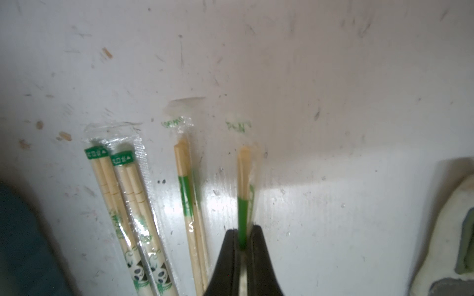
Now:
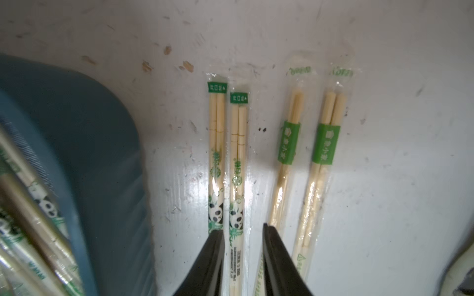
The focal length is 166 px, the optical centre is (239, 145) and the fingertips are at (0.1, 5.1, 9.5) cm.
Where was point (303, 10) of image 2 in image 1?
[165, 61]
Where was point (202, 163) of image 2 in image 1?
[110, 224]
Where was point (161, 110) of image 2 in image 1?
[52, 181]
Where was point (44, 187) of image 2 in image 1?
out of view
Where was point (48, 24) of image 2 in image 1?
out of view
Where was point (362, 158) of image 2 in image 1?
[278, 191]
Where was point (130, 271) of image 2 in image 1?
out of view
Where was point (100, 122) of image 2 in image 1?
out of view
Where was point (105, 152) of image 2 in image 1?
out of view
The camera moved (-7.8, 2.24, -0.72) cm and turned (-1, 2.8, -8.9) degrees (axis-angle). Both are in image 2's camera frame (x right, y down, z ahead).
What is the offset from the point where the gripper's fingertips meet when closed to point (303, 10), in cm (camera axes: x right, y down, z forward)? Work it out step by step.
In image 1: (165, 61)
Lens distortion: small
With the camera's turn undone = (165, 61) rotated by (1, -2.8, 8.9) degrees = (169, 44)
Parallax in x = 169 - 303 = -134 px
Pixels from centre = 169 - 239 = -70 px
Depth = (focal length · move right - pixels from centre · move ahead) / parallax = (166 · (-7.8) - (-70) · (-0.72)) / (-134) = (-1294.8 - 50.4) / (-134) = -1345.2 / (-134) = 10.0 cm
Right of the camera ≈ 3.8 cm
Down from the camera ≈ -7.6 cm
Offset = (right, down, depth) - fingertips = (3.8, -7.6, 10.0) - (0.1, 5.1, 9.5) = (3.7, -12.7, 0.5) cm
Is that point where the fingertips would close? no
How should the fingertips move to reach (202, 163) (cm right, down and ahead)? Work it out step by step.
In image 1: (110, 224)
Lens distortion: small
With the camera's turn undone = (110, 224) rotated by (1, -2.8, 8.9) degrees = (86, 202)
Parallax in x = 86 - 202 = -116 px
Pixels from centre = 86 - 239 = -153 px
Depth = (focal length · move right - pixels from centre · move ahead) / parallax = (166 · (-7.8) - (-153) · (-0.72)) / (-116) = (-1294.8 - 110.16) / (-116) = -1404.96 / (-116) = 12.1 cm
Right of the camera = (x - centre x) · depth / focal length = (202 - 239) · 12.1 / 166 = -2.7 cm
Down from the camera = (y - centre y) · depth / focal length = (163 - 145) · 12.1 / 166 = 1.3 cm
Offset = (right, down, depth) - fingertips = (-2.7, 1.3, 12.1) - (0.1, 5.1, 9.5) = (-2.8, -3.8, 2.6) cm
Is that point where the fingertips would close? no
